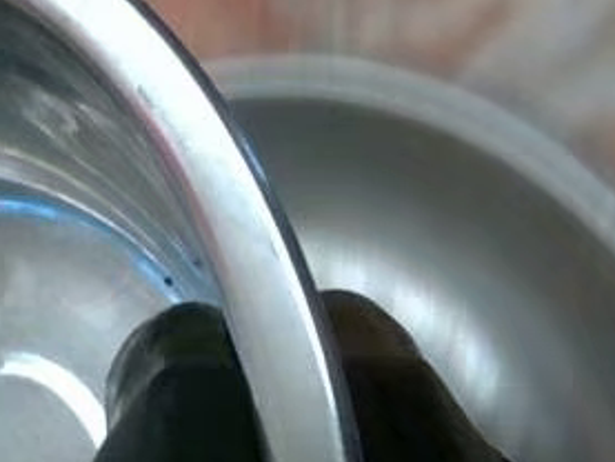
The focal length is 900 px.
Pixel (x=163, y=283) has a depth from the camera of 120 mm.
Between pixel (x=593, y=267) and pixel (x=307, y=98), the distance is 67 mm.
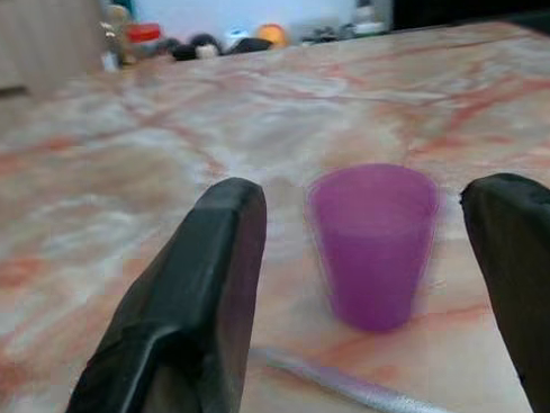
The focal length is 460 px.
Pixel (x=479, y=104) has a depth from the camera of 547 mm.
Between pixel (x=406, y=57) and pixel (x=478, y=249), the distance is 760 mm.
